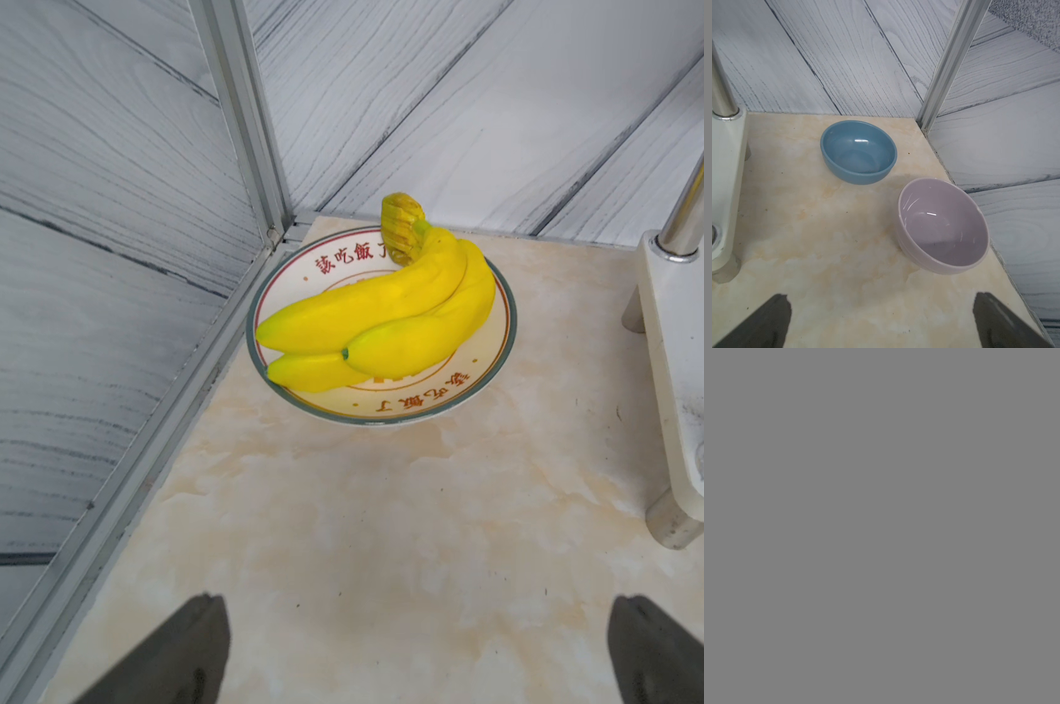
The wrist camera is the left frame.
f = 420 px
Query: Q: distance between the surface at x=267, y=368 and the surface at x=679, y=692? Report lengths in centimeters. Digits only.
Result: 24
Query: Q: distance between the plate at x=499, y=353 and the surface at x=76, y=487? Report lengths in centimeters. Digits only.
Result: 30
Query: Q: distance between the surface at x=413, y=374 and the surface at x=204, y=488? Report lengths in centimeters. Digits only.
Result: 15
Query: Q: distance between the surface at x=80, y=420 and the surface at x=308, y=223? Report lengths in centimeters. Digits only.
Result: 27
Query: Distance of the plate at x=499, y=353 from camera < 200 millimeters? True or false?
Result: false
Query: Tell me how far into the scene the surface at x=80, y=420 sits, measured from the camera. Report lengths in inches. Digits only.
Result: 12
